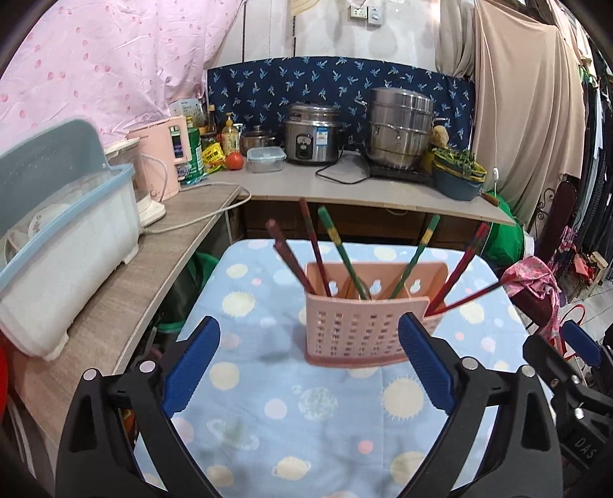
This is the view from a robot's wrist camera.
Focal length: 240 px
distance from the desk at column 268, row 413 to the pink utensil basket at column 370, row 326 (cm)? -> I'd say 17.6 cm.
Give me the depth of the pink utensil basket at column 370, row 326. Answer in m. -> The camera is 0.253 m from the pink utensil basket at column 370, row 326.
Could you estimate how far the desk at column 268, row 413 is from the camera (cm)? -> About 25.0 cm from the camera.
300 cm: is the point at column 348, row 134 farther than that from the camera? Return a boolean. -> False
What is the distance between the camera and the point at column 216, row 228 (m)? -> Roughly 0.749 m from the viewpoint.
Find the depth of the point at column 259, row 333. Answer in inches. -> Around 14.0 in.
